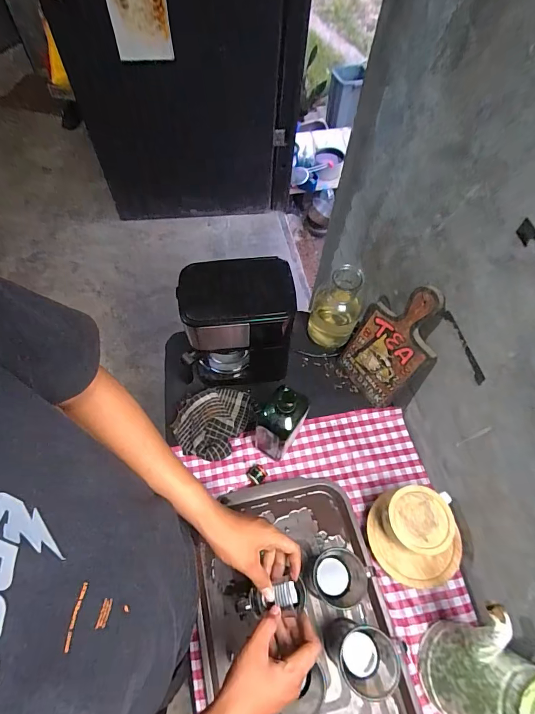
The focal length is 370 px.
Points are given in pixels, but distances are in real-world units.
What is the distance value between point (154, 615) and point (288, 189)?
2349 mm

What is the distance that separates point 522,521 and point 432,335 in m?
0.294

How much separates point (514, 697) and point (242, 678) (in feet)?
1.051

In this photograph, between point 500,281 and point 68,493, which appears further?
point 500,281

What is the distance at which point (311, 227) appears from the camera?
238.4 cm

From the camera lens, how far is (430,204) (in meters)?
0.616

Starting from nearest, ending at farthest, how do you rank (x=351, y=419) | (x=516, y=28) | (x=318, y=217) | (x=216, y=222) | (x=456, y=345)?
(x=516, y=28)
(x=456, y=345)
(x=351, y=419)
(x=216, y=222)
(x=318, y=217)

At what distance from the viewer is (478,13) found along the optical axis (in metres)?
0.484

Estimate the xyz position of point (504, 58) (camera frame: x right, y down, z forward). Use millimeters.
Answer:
(281, -357, 459)

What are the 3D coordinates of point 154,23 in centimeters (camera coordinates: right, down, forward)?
(-36.4, -107.4, 116.0)

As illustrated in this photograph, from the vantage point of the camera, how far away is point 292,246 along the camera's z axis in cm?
210.3

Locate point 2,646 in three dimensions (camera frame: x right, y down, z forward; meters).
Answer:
(-0.139, 0.151, 0.187)

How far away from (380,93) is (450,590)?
0.921 m

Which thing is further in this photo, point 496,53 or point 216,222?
point 216,222

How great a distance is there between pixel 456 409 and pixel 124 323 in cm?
150.1

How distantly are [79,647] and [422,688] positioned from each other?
1.920 ft

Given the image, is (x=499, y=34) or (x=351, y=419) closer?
(x=499, y=34)

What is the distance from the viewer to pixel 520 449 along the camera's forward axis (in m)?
0.515

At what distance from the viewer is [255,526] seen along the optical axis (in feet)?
1.580

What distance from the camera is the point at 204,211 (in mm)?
2132

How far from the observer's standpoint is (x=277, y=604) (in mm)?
475

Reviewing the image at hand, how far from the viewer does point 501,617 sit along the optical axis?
1.568 feet

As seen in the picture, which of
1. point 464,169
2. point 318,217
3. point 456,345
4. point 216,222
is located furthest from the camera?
point 318,217
